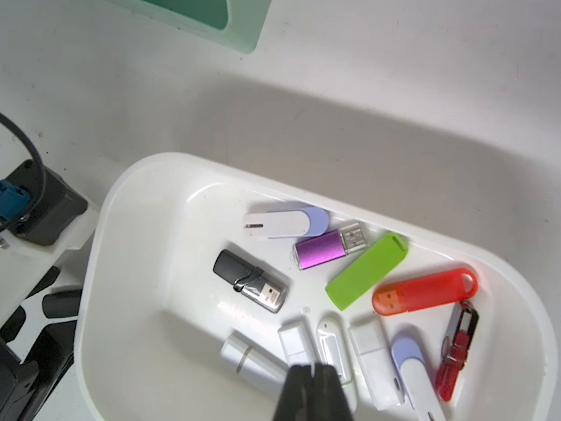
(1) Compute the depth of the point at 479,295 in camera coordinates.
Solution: The camera is 22.1 centimeters from the point at 479,295.
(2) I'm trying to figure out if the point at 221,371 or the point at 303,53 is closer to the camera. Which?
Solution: Should be the point at 303,53.
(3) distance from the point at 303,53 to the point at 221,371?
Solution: Roughly 21.8 centimeters.
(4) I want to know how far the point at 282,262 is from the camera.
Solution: Somewhere near 25.5 centimeters.
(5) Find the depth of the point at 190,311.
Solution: It's 28.1 centimeters away.
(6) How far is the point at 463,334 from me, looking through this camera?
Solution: It's 21.6 centimeters away.
